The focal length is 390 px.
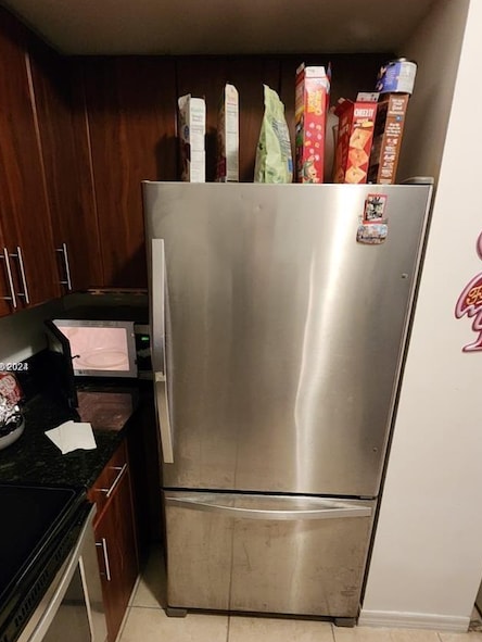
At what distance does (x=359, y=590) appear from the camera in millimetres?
1447

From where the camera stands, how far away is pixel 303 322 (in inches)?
48.1

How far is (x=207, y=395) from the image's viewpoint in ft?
4.20

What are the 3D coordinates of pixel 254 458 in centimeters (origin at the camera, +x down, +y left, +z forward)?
(50, -5, 133)

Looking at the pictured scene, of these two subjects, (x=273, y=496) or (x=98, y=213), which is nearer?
(x=273, y=496)

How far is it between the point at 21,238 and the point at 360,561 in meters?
1.71

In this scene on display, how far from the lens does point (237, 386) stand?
1269 millimetres

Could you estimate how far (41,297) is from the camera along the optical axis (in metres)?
1.45

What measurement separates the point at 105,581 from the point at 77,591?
0.31m

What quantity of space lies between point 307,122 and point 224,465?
1143mm

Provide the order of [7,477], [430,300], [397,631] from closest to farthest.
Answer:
1. [7,477]
2. [430,300]
3. [397,631]

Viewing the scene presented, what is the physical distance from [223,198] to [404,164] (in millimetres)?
751

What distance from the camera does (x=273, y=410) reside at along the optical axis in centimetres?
128

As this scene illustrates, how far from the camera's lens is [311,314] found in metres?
1.22

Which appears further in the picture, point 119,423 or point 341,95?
point 341,95

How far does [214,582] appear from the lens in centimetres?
145

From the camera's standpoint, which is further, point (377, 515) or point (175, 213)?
point (377, 515)

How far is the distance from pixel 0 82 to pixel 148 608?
2023 millimetres

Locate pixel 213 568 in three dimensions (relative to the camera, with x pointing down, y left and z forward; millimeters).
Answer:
(998, 112, 1435)

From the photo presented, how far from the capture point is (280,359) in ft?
4.09

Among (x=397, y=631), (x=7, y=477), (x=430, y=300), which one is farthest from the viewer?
(x=397, y=631)

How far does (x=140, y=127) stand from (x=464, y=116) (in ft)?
3.96

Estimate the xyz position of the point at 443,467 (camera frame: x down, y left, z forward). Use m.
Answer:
(0.54, -0.73, 1.35)
